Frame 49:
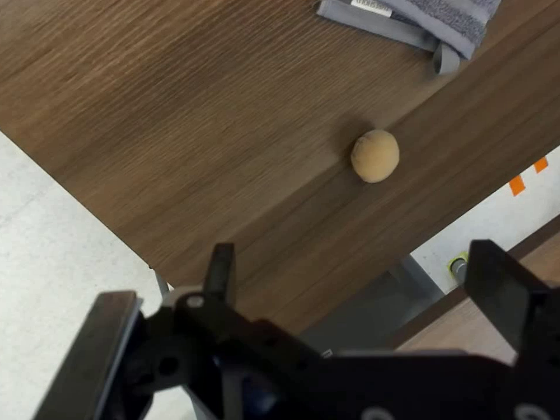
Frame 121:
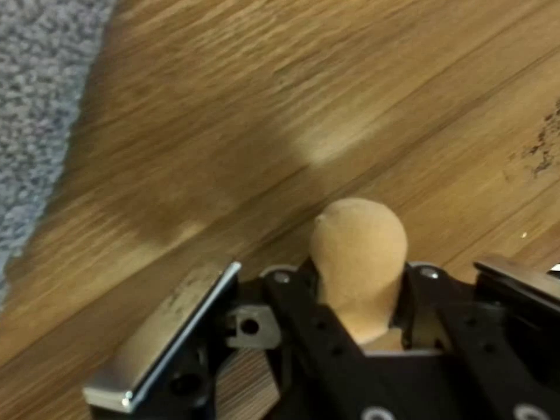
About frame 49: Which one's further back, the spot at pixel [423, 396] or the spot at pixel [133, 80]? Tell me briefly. Looks like the spot at pixel [133, 80].
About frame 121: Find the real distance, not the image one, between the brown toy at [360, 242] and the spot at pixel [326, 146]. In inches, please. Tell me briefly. Close to 1.8 in.
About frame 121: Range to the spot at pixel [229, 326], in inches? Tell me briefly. 4.0 in, roughly.
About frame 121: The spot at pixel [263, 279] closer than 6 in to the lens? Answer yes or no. Yes.
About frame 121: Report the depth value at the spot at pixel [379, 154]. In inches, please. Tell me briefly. Close to 6.8 in.
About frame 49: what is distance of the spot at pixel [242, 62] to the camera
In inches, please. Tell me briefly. Estimated at 14.2 in.
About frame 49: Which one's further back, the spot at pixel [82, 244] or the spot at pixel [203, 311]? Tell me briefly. The spot at pixel [82, 244] is the more distant one.
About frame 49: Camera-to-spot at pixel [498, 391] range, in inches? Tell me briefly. The depth is 2.9 in.
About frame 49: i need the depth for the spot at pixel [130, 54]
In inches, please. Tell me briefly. It's 13.3 in away.
